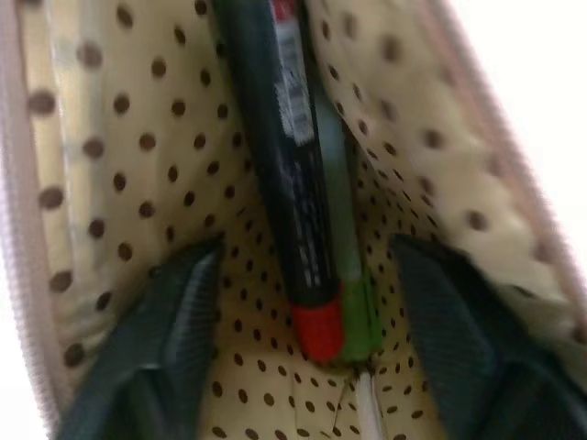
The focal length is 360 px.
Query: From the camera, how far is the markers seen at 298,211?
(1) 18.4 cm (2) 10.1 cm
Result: (2) 10.1 cm
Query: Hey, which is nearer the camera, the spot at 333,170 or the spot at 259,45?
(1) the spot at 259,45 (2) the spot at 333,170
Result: (1) the spot at 259,45
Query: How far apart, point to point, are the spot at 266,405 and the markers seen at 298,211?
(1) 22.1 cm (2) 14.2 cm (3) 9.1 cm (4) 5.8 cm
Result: (4) 5.8 cm
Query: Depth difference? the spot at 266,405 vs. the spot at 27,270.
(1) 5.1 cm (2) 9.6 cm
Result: (1) 5.1 cm
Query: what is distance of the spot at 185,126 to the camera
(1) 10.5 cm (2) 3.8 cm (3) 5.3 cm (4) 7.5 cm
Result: (4) 7.5 cm
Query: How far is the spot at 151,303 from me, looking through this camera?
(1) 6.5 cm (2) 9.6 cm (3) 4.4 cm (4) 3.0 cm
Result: (1) 6.5 cm
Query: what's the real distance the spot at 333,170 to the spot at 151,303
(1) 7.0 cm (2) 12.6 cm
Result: (1) 7.0 cm
